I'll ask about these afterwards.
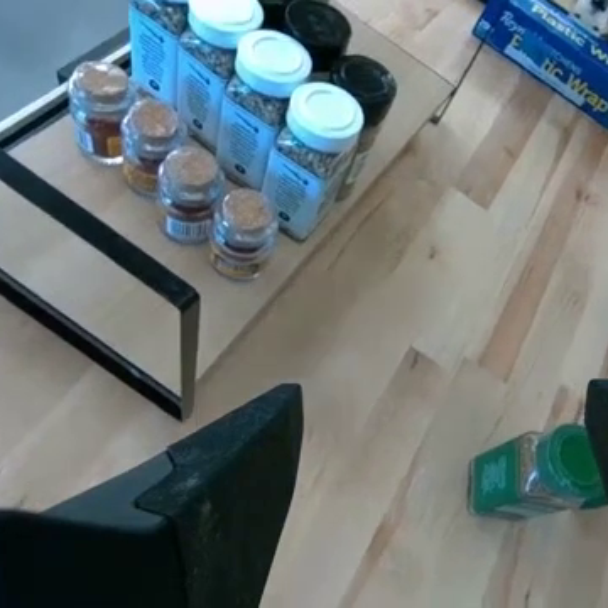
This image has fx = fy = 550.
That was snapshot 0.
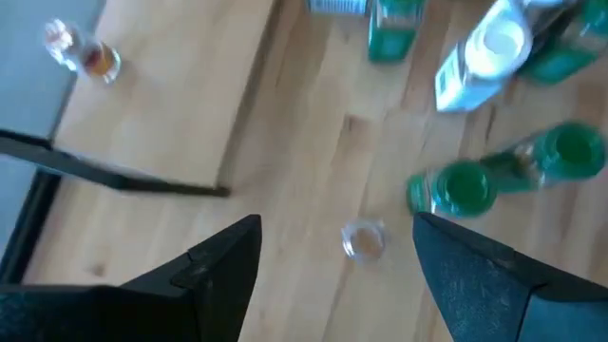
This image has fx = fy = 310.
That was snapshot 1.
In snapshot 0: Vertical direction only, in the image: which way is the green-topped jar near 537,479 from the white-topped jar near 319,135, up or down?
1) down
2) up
1
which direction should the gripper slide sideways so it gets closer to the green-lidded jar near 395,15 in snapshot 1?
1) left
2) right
2
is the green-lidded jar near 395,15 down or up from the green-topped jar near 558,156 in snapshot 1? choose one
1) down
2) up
2
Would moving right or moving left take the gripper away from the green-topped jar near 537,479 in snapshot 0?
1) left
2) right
1
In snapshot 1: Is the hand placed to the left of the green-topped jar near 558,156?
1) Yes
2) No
1
